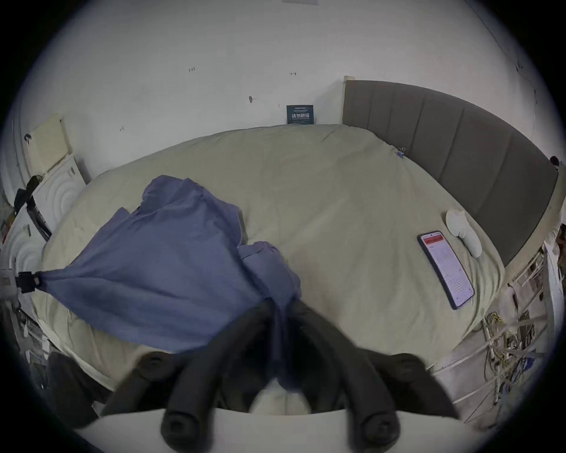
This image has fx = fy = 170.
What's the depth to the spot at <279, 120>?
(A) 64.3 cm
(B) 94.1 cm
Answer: B
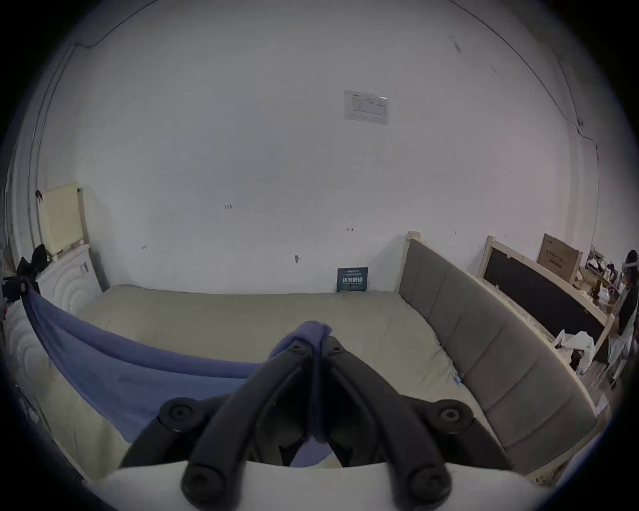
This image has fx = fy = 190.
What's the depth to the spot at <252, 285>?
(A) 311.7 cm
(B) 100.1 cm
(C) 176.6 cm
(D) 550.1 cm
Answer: B
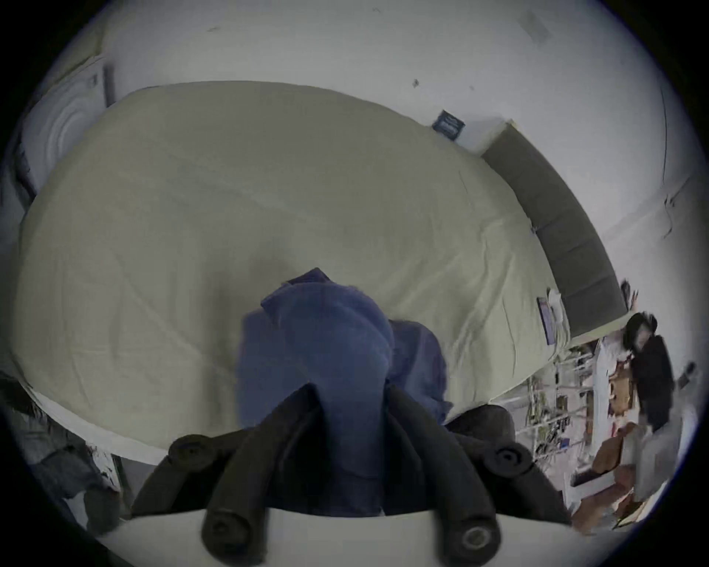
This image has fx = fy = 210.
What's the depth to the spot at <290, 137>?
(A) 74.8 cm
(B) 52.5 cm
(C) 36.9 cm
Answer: C
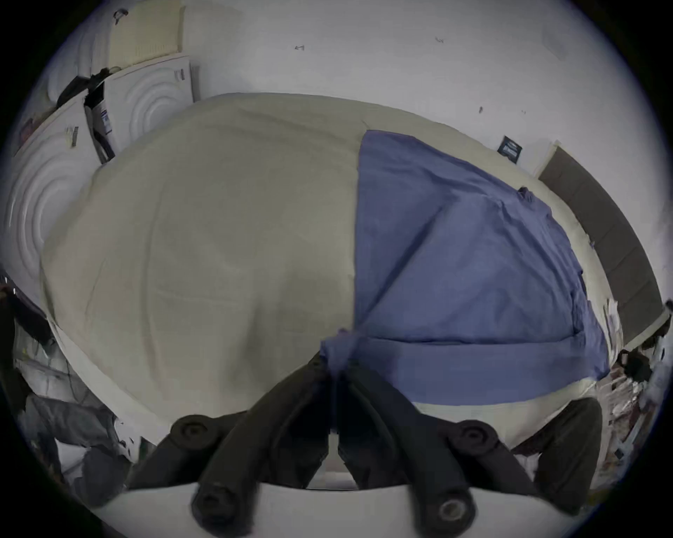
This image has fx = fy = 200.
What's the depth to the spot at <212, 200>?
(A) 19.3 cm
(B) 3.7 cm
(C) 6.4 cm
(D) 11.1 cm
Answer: A
